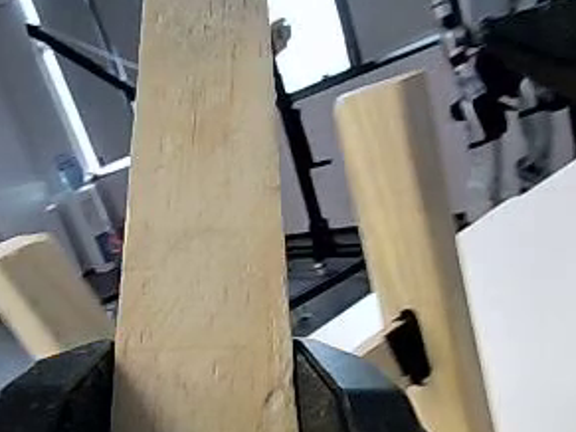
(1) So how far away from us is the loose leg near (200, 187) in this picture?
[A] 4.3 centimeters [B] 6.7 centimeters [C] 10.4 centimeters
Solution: [C]
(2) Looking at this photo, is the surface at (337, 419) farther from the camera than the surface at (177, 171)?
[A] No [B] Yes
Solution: [A]
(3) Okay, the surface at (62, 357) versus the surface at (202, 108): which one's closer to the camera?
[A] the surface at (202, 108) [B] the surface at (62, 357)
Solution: [B]
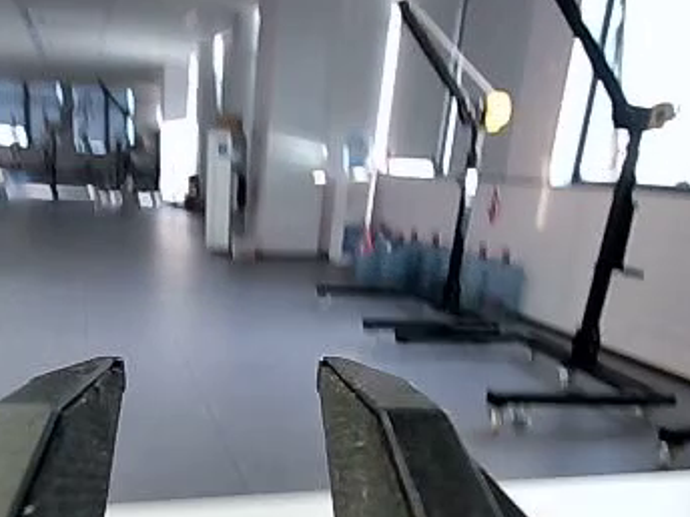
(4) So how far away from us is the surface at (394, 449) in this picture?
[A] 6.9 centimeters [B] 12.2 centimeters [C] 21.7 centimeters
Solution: [A]
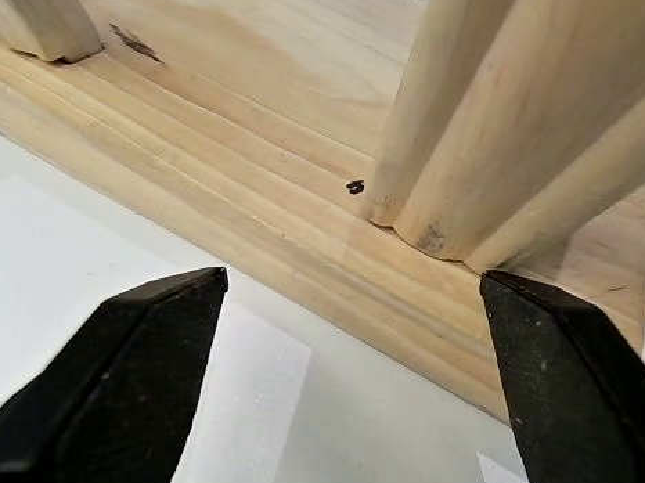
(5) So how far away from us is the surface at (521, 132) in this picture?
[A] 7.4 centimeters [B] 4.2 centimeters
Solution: [A]
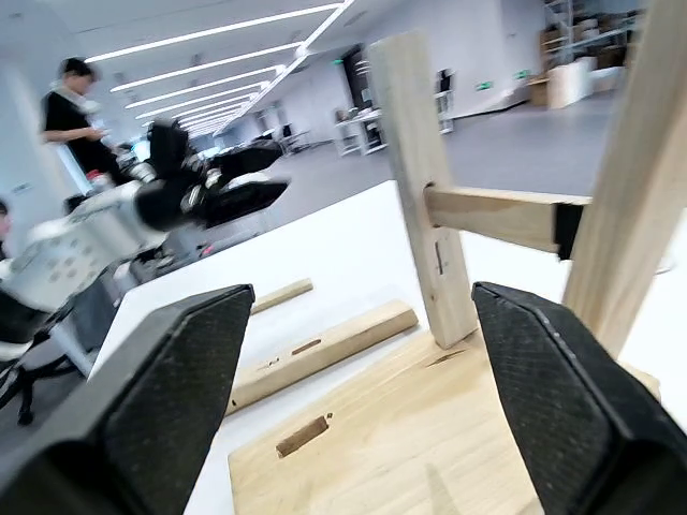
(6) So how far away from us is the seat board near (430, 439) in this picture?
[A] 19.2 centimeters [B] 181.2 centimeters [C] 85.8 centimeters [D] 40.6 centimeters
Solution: [A]
